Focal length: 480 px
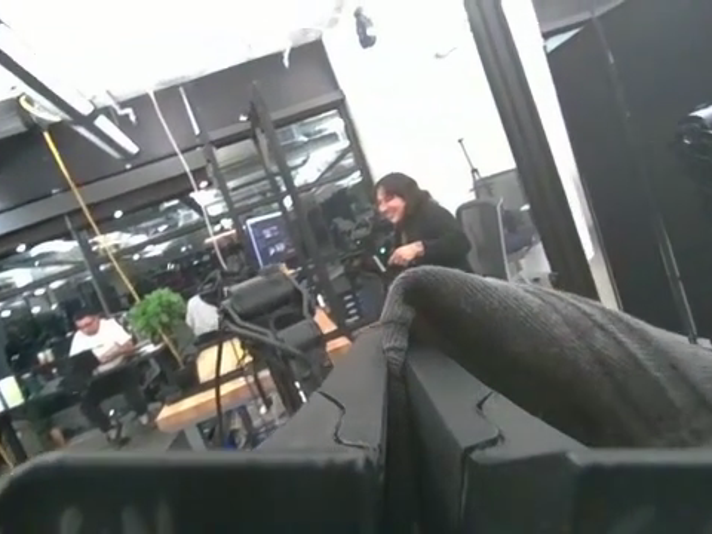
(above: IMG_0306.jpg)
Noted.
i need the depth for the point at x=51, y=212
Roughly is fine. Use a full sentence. From the viewpoint of this photo, the point at x=51, y=212 is 14 ft away.
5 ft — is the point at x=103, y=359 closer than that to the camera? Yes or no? No.
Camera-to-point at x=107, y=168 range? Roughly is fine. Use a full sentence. The point at x=107, y=168 sits 14 ft from the camera.
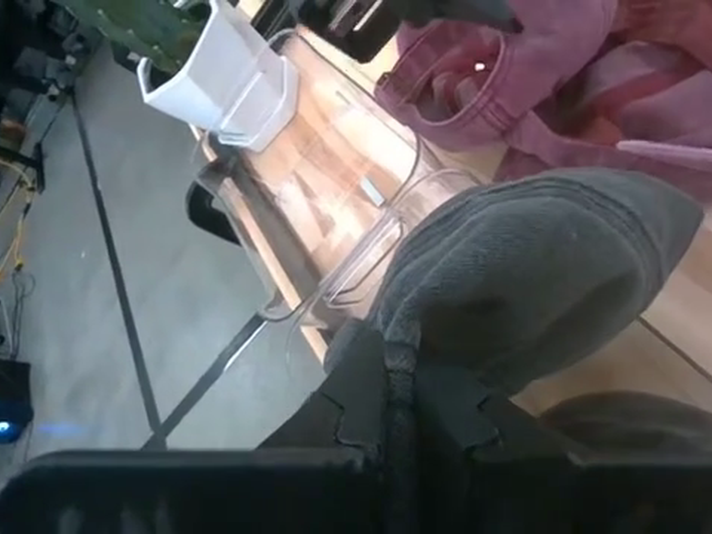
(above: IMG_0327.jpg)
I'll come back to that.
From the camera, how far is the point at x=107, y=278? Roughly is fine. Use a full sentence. In camera coordinates, the point at x=107, y=278 has a depth of 9 ft.
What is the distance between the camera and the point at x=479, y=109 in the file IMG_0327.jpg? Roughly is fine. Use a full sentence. The point at x=479, y=109 in the file IMG_0327.jpg sits 1 ft from the camera.
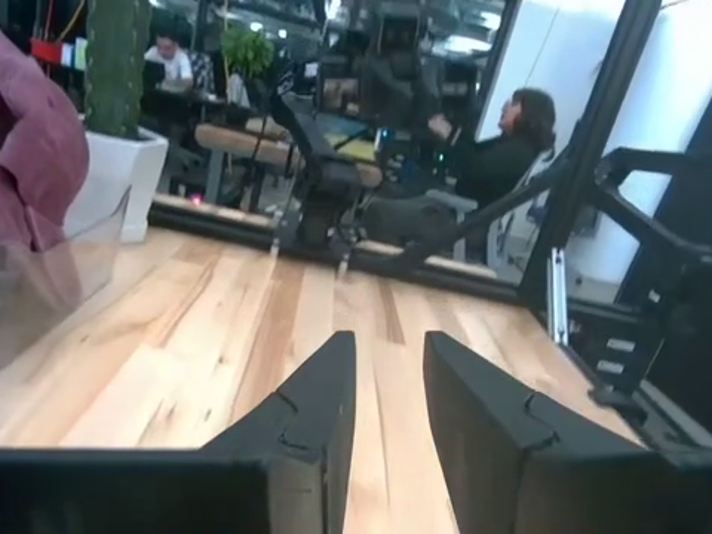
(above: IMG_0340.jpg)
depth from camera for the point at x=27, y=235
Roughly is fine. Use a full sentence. The point at x=27, y=235 lies at roughly 1 ft from the camera.
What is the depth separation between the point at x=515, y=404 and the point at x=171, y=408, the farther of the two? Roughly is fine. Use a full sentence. The extra depth of the point at x=171, y=408 over the point at x=515, y=404 is 1 ft.
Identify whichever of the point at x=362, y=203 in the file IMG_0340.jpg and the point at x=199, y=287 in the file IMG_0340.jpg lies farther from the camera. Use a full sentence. Of the point at x=362, y=203 in the file IMG_0340.jpg and the point at x=199, y=287 in the file IMG_0340.jpg, the one farther from the camera is the point at x=362, y=203 in the file IMG_0340.jpg.
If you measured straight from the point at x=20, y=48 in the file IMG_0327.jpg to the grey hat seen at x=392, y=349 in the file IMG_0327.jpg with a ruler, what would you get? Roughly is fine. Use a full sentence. The estimated distance from the grey hat seen at x=392, y=349 in the file IMG_0327.jpg to the point at x=20, y=48 in the file IMG_0327.jpg is 16 ft.
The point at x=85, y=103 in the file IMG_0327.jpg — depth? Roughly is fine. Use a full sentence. The range from the camera to the point at x=85, y=103 in the file IMG_0327.jpg is 13 ft.
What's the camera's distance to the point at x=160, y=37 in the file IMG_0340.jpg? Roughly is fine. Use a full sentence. The point at x=160, y=37 in the file IMG_0340.jpg lies at roughly 14 ft from the camera.
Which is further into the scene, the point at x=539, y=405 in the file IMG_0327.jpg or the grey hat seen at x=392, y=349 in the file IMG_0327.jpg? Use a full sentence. Measured from the camera, the farther of the point at x=539, y=405 in the file IMG_0327.jpg and the grey hat seen at x=392, y=349 in the file IMG_0327.jpg is the point at x=539, y=405 in the file IMG_0327.jpg.
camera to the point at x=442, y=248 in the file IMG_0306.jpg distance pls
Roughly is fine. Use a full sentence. The point at x=442, y=248 in the file IMG_0306.jpg lies at roughly 7 ft from the camera.
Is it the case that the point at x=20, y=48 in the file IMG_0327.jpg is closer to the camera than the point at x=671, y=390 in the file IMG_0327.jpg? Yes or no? No.
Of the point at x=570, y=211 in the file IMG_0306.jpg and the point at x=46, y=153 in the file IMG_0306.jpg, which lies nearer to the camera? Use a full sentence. The point at x=570, y=211 in the file IMG_0306.jpg and the point at x=46, y=153 in the file IMG_0306.jpg differ in depth, and the closer of them is the point at x=570, y=211 in the file IMG_0306.jpg.
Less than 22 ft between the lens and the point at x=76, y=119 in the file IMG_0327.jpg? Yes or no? Yes.
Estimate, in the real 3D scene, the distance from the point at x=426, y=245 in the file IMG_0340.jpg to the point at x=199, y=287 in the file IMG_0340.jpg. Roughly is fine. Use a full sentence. The 3D distance between the point at x=426, y=245 in the file IMG_0340.jpg and the point at x=199, y=287 in the file IMG_0340.jpg comes to 1 ft.
